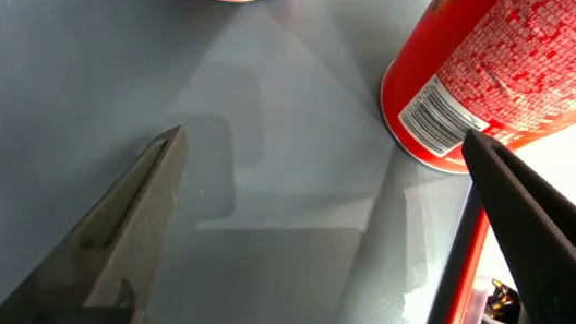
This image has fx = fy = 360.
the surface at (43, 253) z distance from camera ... 13.3 centimeters
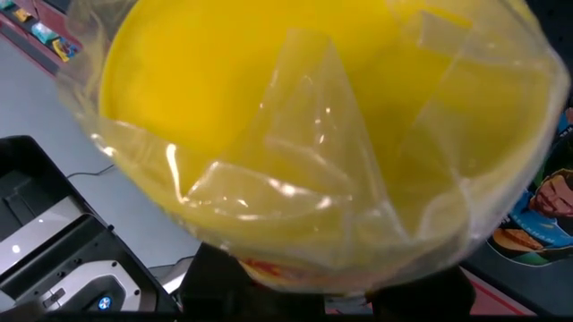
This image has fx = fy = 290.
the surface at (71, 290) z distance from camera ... 41.4 centimeters
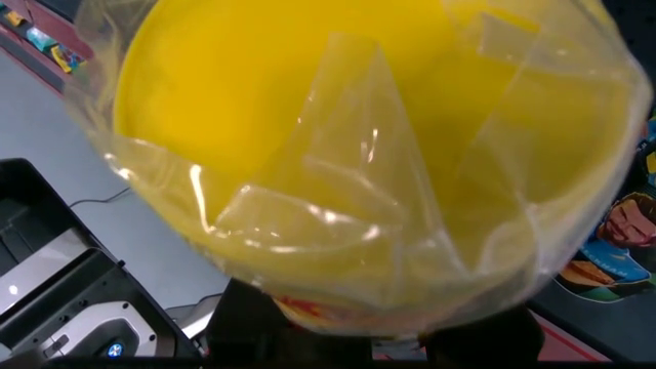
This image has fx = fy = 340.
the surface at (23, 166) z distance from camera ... 54.1 centimeters
